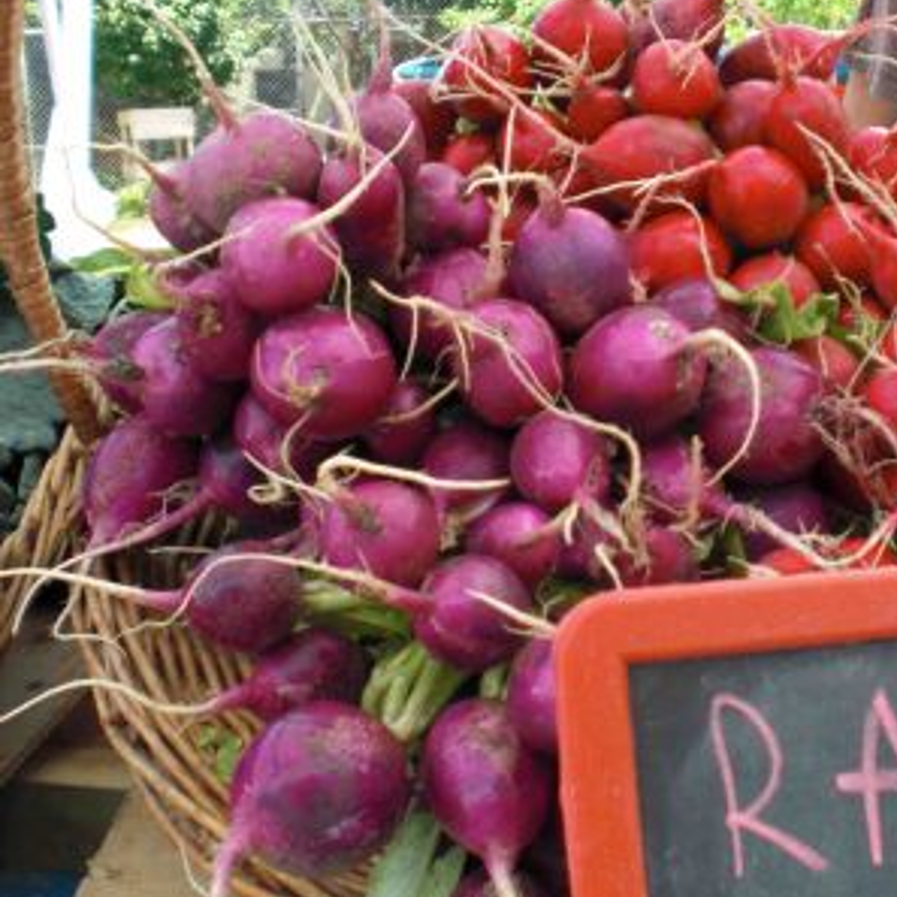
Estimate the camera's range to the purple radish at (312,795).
The camera is 44 centimeters from the purple radish at (312,795).
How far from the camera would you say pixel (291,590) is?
Depth: 48 centimeters.
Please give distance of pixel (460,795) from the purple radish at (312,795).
They're about 3 centimeters apart.
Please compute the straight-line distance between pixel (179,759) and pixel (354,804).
Roughly 8 centimeters in a straight line.
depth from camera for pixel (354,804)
Close to 45 centimeters.
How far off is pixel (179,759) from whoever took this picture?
It's 51 centimeters away.
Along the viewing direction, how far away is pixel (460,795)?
45 centimeters from the camera.
